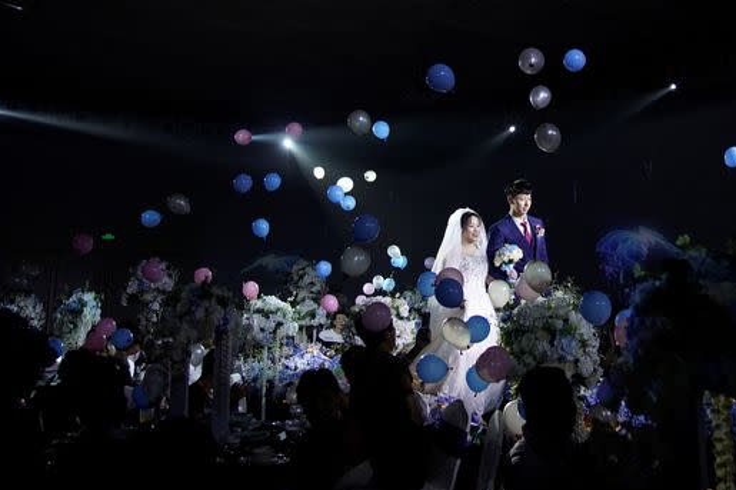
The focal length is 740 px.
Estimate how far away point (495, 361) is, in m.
4.016
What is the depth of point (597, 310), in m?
4.182
